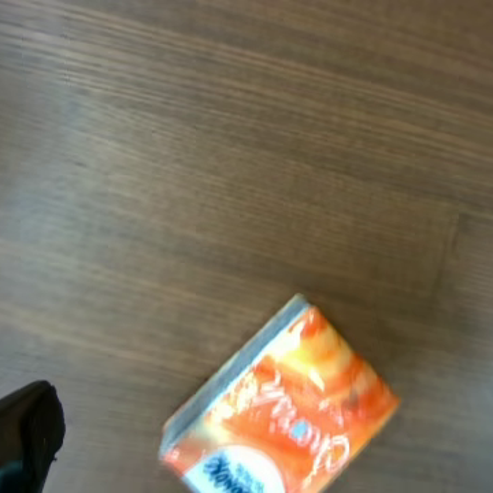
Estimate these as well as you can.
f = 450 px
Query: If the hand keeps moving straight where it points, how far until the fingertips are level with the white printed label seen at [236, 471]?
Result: 3 centimetres.
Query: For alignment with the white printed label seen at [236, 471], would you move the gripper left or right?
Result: My answer: left.
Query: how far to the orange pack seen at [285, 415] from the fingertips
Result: Estimated at 6 centimetres.
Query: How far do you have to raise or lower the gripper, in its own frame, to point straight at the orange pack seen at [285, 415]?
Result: The gripper should go 5 centimetres down.
